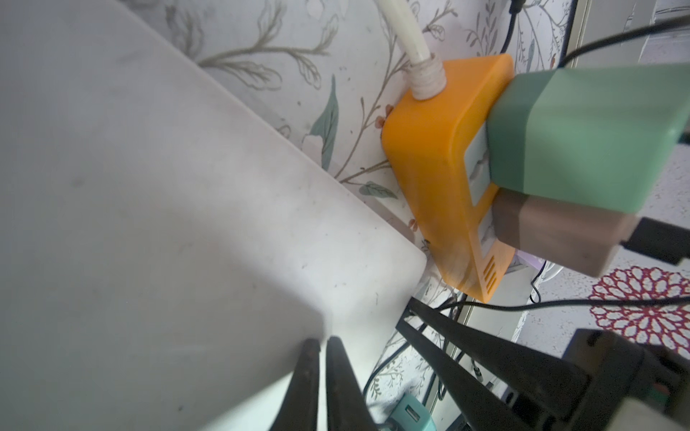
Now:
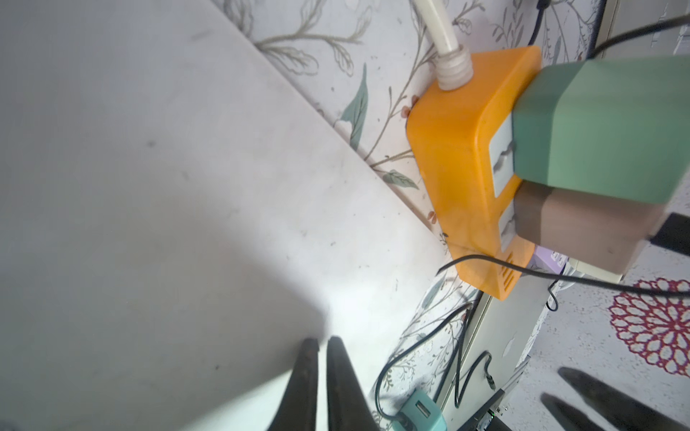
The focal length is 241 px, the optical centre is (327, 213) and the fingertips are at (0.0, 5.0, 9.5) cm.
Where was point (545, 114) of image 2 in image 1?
[518, 123]
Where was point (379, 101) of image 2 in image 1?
[351, 112]
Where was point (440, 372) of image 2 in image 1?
[428, 374]
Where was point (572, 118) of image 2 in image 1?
[545, 128]
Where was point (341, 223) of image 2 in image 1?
[316, 243]
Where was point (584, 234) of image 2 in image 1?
[561, 239]
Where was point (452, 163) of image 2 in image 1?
[428, 174]
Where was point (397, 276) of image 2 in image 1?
[377, 290]
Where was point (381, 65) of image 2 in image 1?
[351, 76]
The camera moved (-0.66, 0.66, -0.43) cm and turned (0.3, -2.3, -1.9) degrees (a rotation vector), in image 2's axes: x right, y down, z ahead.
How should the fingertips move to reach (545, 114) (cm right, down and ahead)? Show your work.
Same point in image 1: (518, 123)
Lens distortion: small
Corrected for the turn = (518, 123) rotated by (-0.3, 2.3, 1.9) degrees = (537, 128)
Parallax in y = 128 - 114 = 14 px
Pixels from centre = 128 - 213 = -85 px
Depth = (focal length * move down - pixels from centre * move ahead) / parallax = (241 * 0.66 - (-85) * (-0.43)) / 14 = (159.06 - 36.55) / 14 = 122.51 / 14 = 8.8 cm
Right of the camera: about 8.0 cm
Down from the camera: about -3.4 cm
From the fingertips = (right, down, depth) - fingertips = (8.0, -3.4, 8.8) - (0.0, 5.0, 9.5) = (8.0, -8.4, -0.7) cm
Would closing now pinch that exact spot? no
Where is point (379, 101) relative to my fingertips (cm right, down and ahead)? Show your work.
Same point in image 1: (351, 112)
Lens distortion: small
Corrected for the turn = (351, 112) rotated by (-0.3, 2.3, 1.9) degrees = (364, 114)
Parallax in x = 364 - 379 = -15 px
Pixels from centre = 364 - 327 = 37 px
Depth = (focal length * move right - pixels from centre * move ahead) / parallax = (241 * (-0.66) - 37 * (-0.43)) / (-15) = (-159.06 - (-15.91)) / (-15) = -143.15 / (-15) = 9.5 cm
Right of the camera: about 2.0 cm
Down from the camera: about -4.2 cm
From the fingertips = (right, down, depth) - fingertips = (2.0, -4.2, 9.5) - (0.0, 5.0, 9.5) = (2.0, -9.2, 0.0) cm
Would closing now pinch that exact spot? no
